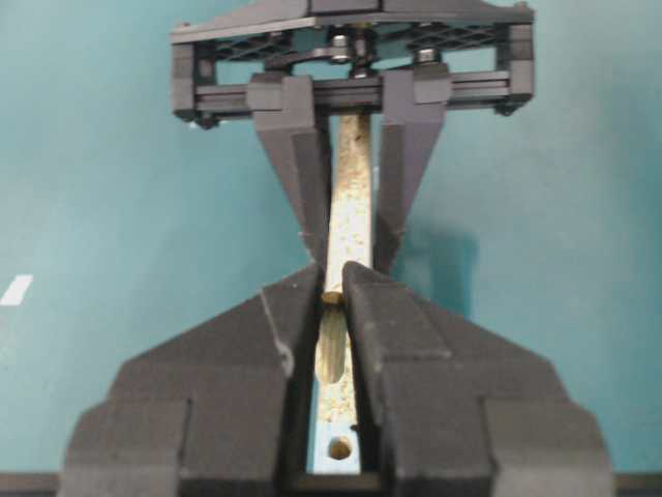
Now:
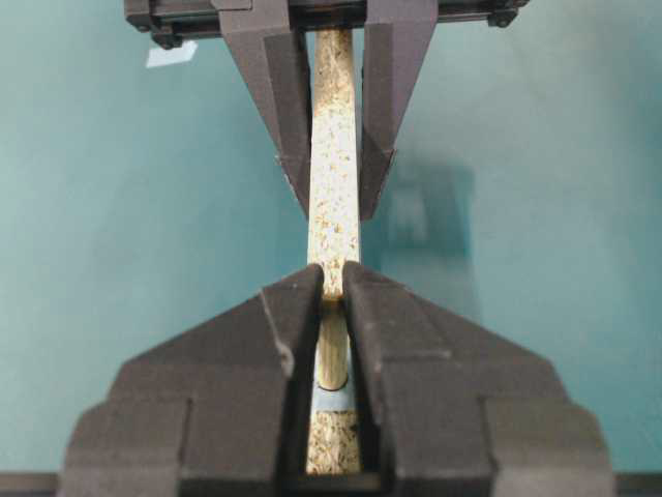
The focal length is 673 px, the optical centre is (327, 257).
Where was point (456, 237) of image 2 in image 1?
[460, 303]
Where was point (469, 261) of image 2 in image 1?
hidden
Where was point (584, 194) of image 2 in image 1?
[577, 263]
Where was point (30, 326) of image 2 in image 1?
[82, 377]
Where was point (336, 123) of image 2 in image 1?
[353, 208]
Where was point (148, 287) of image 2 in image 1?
hidden
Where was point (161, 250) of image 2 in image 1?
[197, 308]
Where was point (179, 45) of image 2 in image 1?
[216, 125]
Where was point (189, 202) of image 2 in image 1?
[221, 262]
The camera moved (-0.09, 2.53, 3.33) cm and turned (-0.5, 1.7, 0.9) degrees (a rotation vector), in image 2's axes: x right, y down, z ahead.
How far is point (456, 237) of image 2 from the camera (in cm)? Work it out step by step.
In image 1: (460, 303)
Lens distortion: small
Corrected for the turn = (460, 303) rotated by (0.5, -1.7, -0.9) degrees = (440, 295)
Parallax in y = 295 − 237 = 58 px
Pixels from centre = 295 − 257 = 38 px
Depth = (focal length × move down − pixels from centre × move ahead) / parallax = (673 × 2.53 − 38 × 3.33) / 58 = (1702.69 − 126.54) / 58 = 1576.15 / 58 = 27.2 cm
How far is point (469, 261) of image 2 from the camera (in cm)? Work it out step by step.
In image 1: hidden, so can't triangulate
Estimated depth ≈ 26.2 cm
